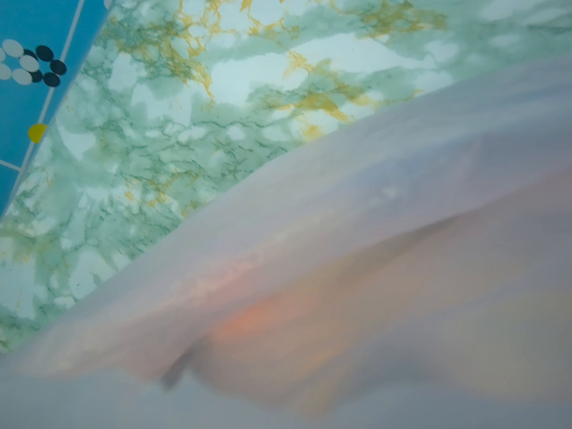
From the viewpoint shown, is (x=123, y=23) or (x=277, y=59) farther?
(x=123, y=23)

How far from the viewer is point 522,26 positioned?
15.1 cm

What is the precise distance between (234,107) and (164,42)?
0.398ft

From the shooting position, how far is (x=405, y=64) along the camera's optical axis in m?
0.171

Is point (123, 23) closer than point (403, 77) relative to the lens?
No

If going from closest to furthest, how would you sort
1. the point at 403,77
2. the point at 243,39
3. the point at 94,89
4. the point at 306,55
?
the point at 403,77, the point at 306,55, the point at 243,39, the point at 94,89

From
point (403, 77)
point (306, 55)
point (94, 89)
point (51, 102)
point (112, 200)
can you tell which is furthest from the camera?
point (51, 102)

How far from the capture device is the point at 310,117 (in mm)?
187

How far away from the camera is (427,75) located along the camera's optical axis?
0.165 metres

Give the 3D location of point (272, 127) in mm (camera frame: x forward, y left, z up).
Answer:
(197, 10, 68)

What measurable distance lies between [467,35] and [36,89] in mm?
489

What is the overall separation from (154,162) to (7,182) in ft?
0.929

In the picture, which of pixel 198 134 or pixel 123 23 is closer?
pixel 198 134

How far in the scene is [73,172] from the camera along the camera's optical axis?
26.2 cm

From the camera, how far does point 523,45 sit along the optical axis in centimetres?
14.9

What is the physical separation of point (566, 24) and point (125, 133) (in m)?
0.358

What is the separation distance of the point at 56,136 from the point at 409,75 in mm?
370

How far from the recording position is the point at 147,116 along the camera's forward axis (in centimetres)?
24.2

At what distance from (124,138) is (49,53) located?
20.7 cm

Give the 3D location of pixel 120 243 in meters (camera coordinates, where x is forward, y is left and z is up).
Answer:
(0.228, 0.155, -0.026)

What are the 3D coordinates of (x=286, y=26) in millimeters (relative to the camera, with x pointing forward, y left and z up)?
(206, -1, 155)

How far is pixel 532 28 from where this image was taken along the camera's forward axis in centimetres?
14.9

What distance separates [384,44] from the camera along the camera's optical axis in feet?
0.581
